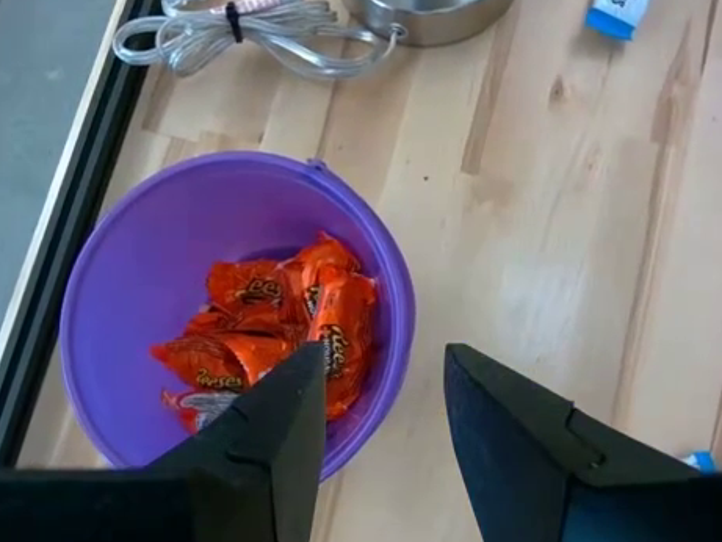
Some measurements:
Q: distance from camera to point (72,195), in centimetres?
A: About 32cm
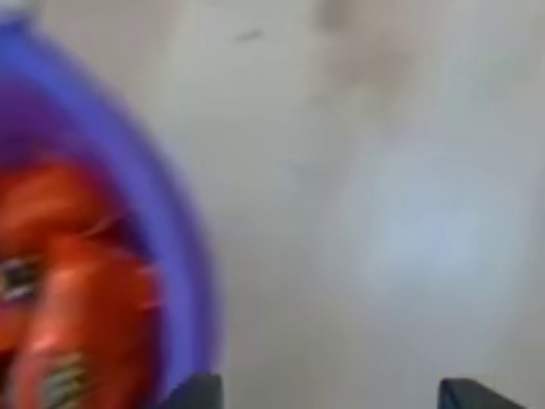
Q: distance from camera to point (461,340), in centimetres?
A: About 28cm
